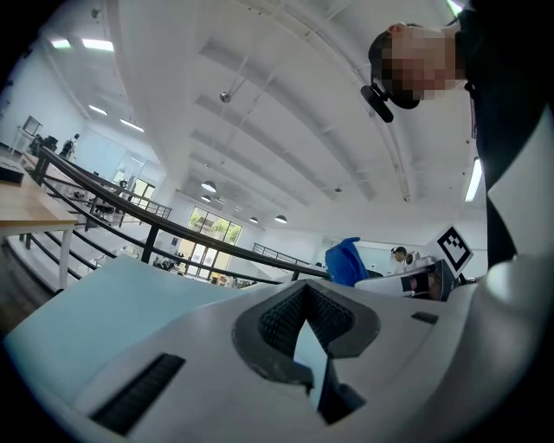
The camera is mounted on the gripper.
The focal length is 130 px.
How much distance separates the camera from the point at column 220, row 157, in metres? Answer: 4.196m
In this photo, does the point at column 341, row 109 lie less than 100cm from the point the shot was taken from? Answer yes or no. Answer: no
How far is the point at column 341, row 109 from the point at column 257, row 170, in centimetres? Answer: 323.5cm
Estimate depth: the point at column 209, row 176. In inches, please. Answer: 209.6in
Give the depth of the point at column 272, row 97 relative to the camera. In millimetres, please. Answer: 1935mm
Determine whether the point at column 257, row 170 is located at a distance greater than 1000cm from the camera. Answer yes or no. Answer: no
